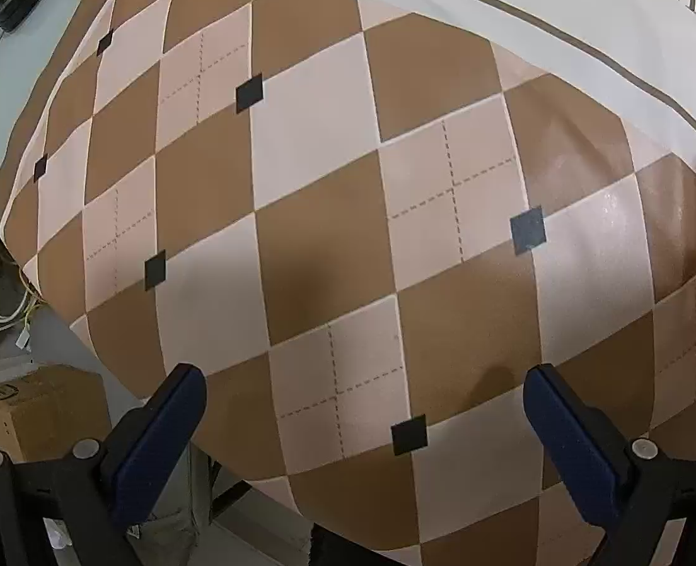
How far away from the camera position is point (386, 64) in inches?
5.10

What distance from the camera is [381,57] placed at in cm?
13.0

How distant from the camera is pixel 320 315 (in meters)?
0.14

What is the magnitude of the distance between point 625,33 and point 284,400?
209 mm

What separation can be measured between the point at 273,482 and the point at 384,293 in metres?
0.09

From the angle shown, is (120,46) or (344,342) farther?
(120,46)

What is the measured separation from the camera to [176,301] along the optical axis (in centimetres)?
14.7

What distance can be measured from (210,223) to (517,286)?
11.6cm

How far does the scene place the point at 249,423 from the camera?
0.14 metres

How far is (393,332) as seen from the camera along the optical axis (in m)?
0.13

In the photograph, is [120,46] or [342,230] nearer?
[342,230]

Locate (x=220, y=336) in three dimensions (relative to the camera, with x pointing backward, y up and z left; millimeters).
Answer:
(-143, -21, 49)

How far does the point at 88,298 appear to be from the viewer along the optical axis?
0.16 m

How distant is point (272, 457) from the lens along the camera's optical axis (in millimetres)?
140

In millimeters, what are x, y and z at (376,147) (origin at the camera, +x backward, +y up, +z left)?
(-131, 48, -10)

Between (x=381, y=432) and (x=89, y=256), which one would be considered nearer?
(x=381, y=432)

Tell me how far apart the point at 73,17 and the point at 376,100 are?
235 millimetres

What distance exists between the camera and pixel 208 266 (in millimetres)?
144

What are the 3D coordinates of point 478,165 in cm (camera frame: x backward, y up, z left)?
(-12.4, 4.0, -4.5)

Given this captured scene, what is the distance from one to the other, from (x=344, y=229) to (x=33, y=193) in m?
0.19

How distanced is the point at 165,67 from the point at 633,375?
0.792ft
